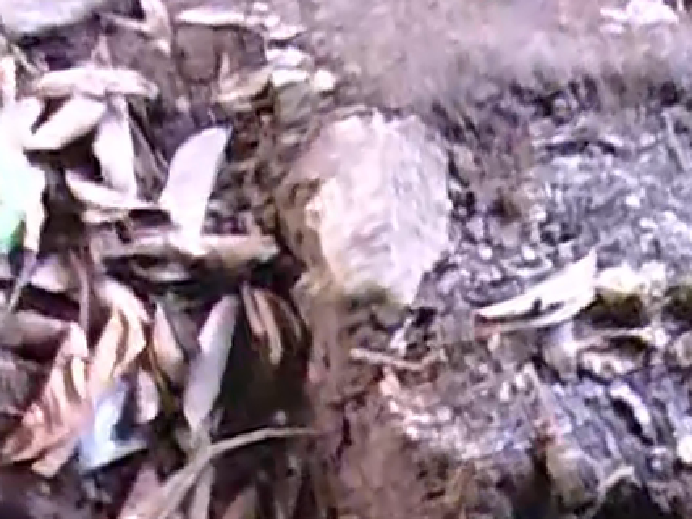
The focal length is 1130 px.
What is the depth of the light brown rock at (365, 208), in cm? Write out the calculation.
Opposite edges: (365, 111), (365, 299)
Physical size ≈ 12.4 cm
Size in the image = 299 - 111 = 188 px
Depth = focal length · physical size / size in the image = 1130 · 12.4 / 188 = 74.5 cm
